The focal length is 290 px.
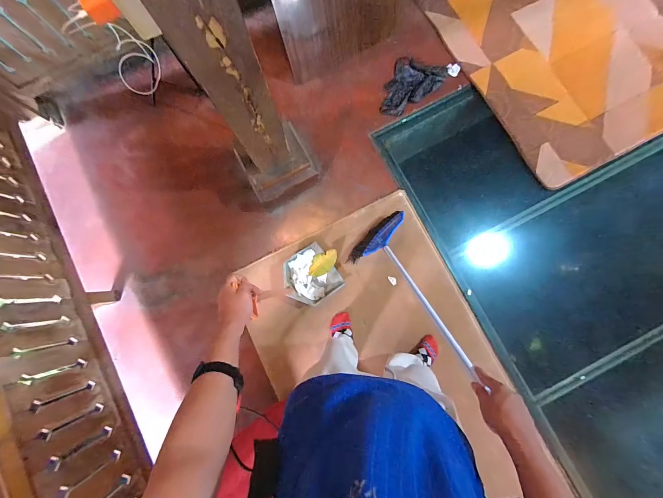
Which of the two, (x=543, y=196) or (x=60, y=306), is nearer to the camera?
(x=60, y=306)

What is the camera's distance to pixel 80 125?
1364 millimetres

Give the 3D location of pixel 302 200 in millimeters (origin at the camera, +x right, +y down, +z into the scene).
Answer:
(-142, -231, 1392)

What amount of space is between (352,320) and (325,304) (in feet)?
0.471

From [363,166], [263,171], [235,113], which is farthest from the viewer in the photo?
[363,166]

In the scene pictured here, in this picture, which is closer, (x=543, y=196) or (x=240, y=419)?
(x=240, y=419)

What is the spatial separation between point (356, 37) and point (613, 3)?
1.441m

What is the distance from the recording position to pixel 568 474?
3.963 ft

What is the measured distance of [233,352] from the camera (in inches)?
20.18

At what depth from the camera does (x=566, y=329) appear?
1.360 meters

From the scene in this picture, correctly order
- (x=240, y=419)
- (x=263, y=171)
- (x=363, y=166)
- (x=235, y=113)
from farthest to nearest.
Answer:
(x=363, y=166) → (x=263, y=171) → (x=240, y=419) → (x=235, y=113)

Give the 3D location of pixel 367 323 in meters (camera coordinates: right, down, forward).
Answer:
(0.167, 0.339, 1.323)

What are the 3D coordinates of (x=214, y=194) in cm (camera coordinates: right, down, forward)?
(-58.8, -27.4, 145.0)

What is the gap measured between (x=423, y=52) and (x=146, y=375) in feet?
7.050

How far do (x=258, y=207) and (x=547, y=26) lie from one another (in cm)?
179.4

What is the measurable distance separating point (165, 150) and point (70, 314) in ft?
2.738

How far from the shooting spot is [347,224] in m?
1.364

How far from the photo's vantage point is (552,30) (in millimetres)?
1538

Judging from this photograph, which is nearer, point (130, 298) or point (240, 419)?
point (240, 419)

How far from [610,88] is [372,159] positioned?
146.9cm

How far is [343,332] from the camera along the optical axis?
1.293 m

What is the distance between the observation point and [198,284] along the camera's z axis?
139.7cm

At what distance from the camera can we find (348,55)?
4.708 ft
